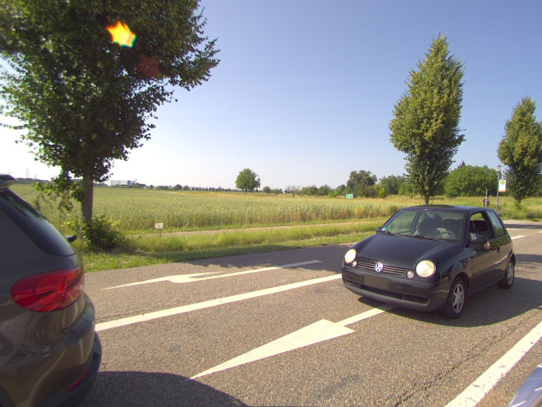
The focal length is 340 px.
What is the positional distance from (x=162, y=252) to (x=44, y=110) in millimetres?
4447

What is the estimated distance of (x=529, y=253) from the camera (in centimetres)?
965

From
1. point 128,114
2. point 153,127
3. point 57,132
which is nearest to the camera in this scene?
point 57,132

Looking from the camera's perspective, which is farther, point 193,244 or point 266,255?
point 193,244

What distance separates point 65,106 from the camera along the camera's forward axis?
7806 mm

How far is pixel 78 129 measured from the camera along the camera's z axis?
26.4 feet

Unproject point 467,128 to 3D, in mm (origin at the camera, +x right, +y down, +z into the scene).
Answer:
(11344, -4147, 19074)

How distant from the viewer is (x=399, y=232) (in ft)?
17.1

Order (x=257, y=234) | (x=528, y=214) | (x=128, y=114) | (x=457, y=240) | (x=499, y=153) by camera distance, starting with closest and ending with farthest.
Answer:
(x=457, y=240) < (x=128, y=114) < (x=257, y=234) < (x=528, y=214) < (x=499, y=153)

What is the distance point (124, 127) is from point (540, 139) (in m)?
37.6

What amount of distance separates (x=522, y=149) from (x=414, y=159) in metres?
18.4

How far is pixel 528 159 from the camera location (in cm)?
3143

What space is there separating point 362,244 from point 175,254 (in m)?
5.32

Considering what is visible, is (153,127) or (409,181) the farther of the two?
(409,181)

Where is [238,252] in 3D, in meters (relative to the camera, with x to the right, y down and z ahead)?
(-0.89, 1.29, 9.29)

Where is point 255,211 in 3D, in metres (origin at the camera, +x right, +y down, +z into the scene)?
(-0.85, 0.43, 19.43)

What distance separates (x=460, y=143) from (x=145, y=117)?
19051mm

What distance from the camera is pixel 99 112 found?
8.05m

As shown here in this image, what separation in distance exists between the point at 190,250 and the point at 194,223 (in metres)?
6.63

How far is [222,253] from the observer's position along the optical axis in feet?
29.7

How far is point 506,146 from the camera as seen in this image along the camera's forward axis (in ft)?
107

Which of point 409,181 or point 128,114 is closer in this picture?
point 128,114

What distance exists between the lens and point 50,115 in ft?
26.5
